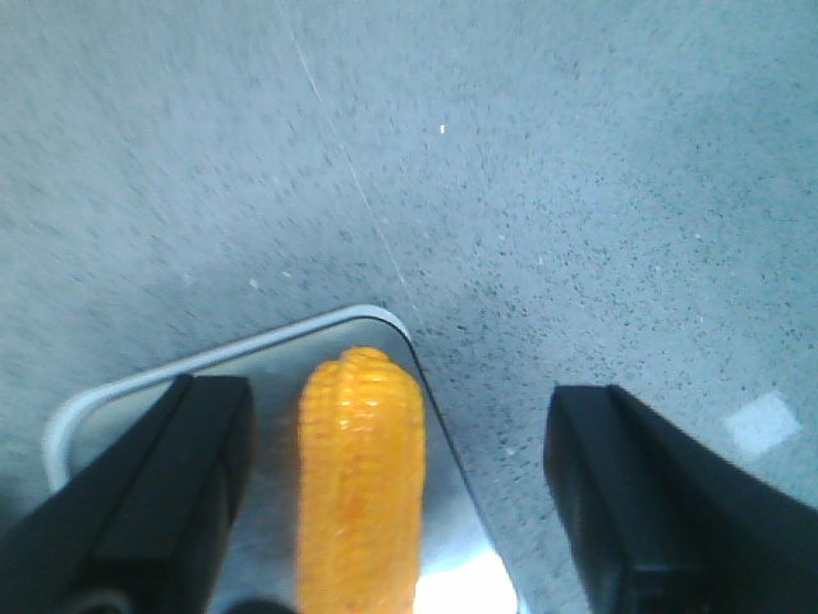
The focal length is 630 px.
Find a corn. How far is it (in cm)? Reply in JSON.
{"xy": [362, 431], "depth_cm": 20.5}
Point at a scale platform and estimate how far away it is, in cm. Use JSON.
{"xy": [464, 576], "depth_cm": 24.0}
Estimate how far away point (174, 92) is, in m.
0.318
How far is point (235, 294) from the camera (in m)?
0.291
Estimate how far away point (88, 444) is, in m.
0.221
